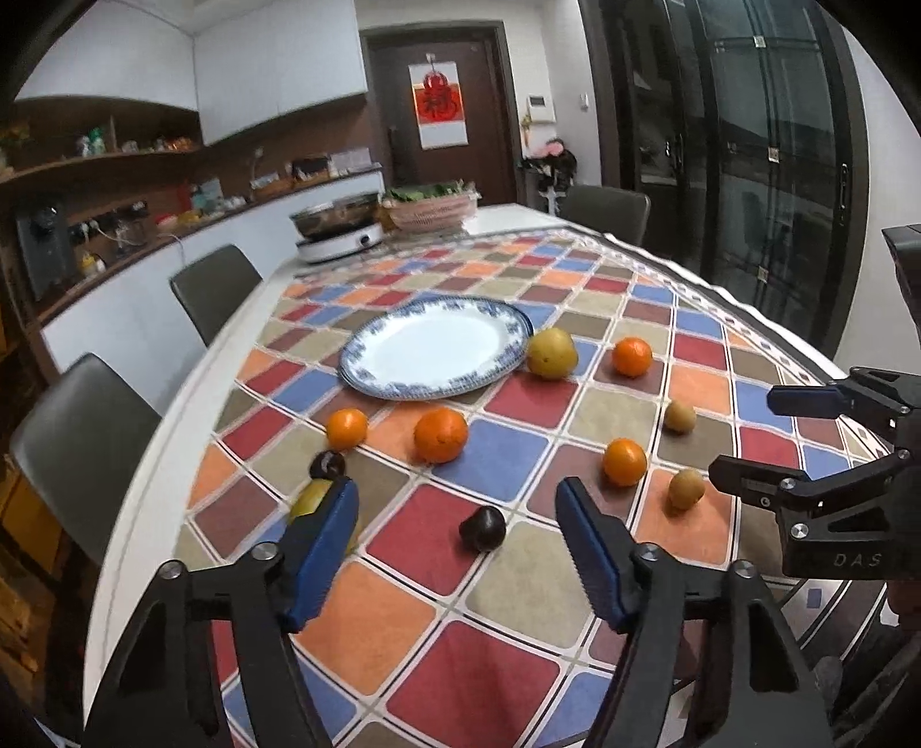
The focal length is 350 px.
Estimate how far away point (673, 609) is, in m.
0.053
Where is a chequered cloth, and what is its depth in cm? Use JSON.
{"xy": [518, 576], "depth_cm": 18.2}
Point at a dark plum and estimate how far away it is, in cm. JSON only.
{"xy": [482, 528], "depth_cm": 19.1}
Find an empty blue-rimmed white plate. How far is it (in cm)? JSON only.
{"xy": [438, 351], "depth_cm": 38.8}
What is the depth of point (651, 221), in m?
1.793
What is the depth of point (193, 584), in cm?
6.0
